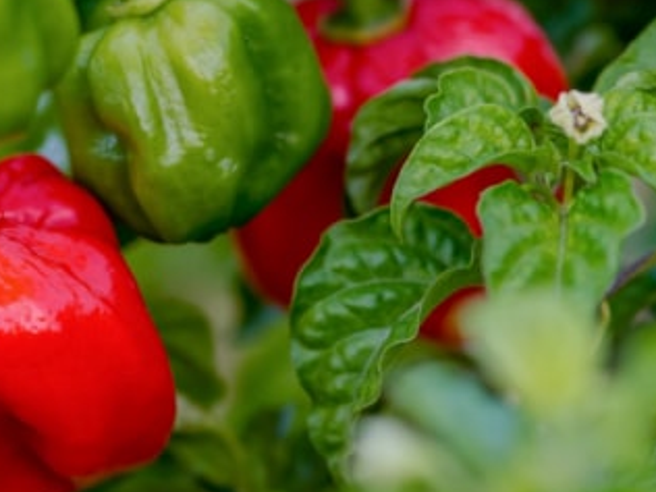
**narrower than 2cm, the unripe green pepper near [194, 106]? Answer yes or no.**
no

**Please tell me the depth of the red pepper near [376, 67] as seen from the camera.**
roughly 53.4cm

